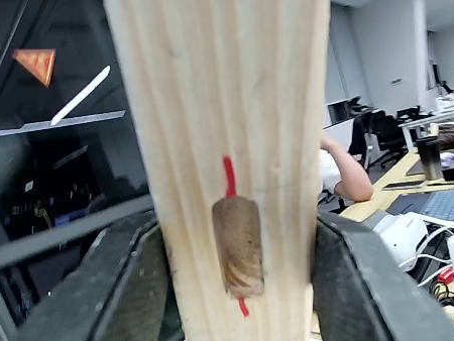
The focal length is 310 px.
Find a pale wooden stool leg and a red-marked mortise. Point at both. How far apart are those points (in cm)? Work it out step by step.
Pale wooden stool leg: pixel (221, 87), depth ≈ 6.5 cm
Red-marked mortise: pixel (237, 248), depth ≈ 8.2 cm
Offset in the image plane ≈ 3.8 cm
Depth offset = 8.2 - 6.5 = 1.7 cm
Distance = √(offset in the image plane² + depth offset²) = √(3.8² + 1.7²) = 4.2 cm
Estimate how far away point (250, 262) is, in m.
0.084
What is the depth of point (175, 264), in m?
0.084
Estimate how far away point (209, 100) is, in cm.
6.6
